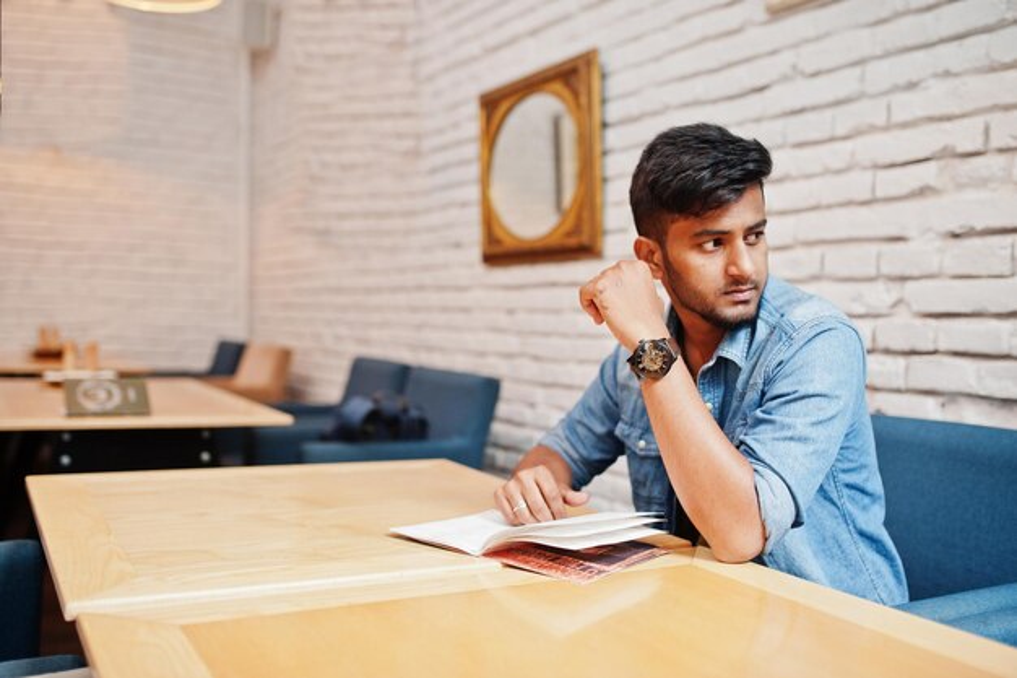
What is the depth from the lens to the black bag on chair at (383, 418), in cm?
327.0
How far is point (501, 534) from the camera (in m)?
1.235
